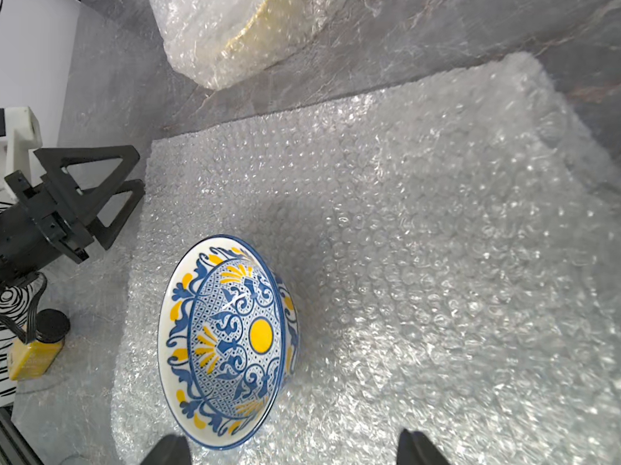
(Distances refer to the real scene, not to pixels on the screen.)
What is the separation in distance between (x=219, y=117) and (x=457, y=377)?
28.4 centimetres

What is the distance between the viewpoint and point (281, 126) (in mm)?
297

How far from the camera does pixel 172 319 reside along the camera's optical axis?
0.882 feet

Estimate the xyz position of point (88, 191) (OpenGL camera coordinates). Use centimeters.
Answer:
(-19.9, 3.4, -32.3)

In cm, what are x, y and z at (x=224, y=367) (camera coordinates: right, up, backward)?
(-6.4, -9.2, -26.7)

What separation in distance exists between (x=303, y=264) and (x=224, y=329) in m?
0.077

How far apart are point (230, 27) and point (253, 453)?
28.2cm

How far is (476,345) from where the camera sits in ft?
0.628

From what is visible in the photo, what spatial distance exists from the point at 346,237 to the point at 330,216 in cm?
1.9

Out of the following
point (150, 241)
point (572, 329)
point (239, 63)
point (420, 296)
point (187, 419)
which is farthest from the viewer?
point (150, 241)

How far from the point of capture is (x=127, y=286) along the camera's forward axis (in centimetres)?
41.0

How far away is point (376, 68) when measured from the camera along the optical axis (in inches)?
9.98

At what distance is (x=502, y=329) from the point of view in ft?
0.610

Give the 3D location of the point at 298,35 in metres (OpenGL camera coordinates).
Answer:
(-0.010, 0.137, -0.280)

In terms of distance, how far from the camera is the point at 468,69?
21.6 centimetres

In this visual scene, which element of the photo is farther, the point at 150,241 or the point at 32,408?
the point at 32,408

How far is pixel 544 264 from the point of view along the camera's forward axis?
180 mm

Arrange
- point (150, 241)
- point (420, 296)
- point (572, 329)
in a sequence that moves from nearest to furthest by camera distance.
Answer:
point (572, 329), point (420, 296), point (150, 241)

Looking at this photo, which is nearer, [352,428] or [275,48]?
[352,428]

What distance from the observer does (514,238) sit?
189 mm

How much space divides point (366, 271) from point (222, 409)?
129 millimetres

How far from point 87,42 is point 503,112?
2.138 ft

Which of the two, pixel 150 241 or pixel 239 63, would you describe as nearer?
pixel 239 63
